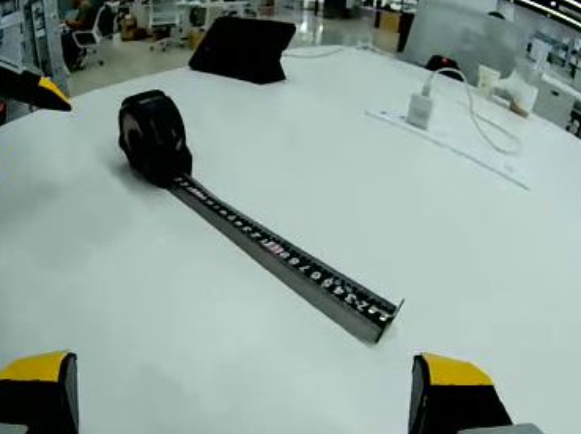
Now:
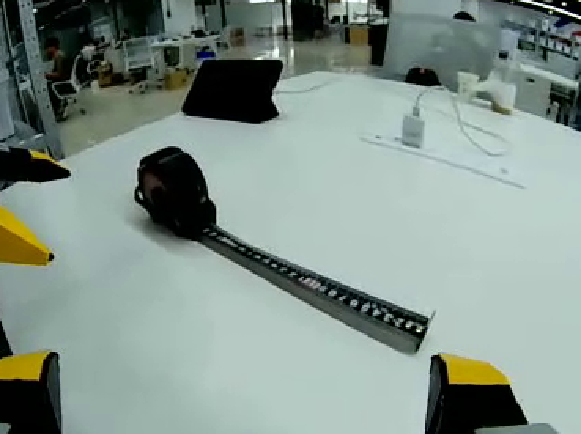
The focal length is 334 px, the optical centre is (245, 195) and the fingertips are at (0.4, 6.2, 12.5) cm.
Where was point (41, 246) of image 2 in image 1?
out of view
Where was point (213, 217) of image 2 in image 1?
[188, 168]
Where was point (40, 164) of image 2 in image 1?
[44, 92]
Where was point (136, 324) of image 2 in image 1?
[85, 263]
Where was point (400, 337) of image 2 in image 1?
[360, 322]
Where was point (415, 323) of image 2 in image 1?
[380, 310]
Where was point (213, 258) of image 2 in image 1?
[179, 208]
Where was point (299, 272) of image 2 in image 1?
[264, 234]
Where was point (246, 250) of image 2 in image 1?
[213, 204]
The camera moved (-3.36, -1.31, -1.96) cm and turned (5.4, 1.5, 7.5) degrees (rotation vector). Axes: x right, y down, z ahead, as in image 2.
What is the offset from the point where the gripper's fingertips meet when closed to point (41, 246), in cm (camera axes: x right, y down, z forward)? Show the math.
In image 1: out of view, so can't triangulate
Depth: about 15.6 cm
Right of the camera: about -11.1 cm
Down from the camera: about 2.7 cm
Offset = (right, down, depth) - fingertips = (-11.1, 2.7, 15.6) - (0.4, 6.2, 12.5) = (-11.5, -3.5, 3.1) cm
Would closing now pinch that exact spot? no
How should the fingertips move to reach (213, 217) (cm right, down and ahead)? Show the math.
In image 1: (188, 168)
Lens distortion: small
Corrected for the turn = (188, 168) rotated by (-5.4, -1.5, -7.5) degrees = (178, 208)
Parallax in x = 178 - 213 = -35 px
Pixels from centre = 178 - 245 = -67 px
Depth = (focal length * move right - pixels from centre * move ahead) / parallax = (334 * (-3.36) - (-67) * (-1.96)) / (-35) = (-1122.24 - 131.32) / (-35) = -1253.56 / (-35) = 35.8 cm
Right of the camera = (x - centre x) * depth / focal length = (213 - 245) * 35.8 / 334 = -3.4 cm
Down from the camera = (y - centre y) * depth / focal length = (217 - 195) * 35.8 / 334 = 2.4 cm
Offset = (right, down, depth) - fingertips = (-3.4, 2.4, 35.8) - (0.4, 6.2, 12.5) = (-3.8, -3.8, 23.3) cm
Would closing now pinch that exact spot? no
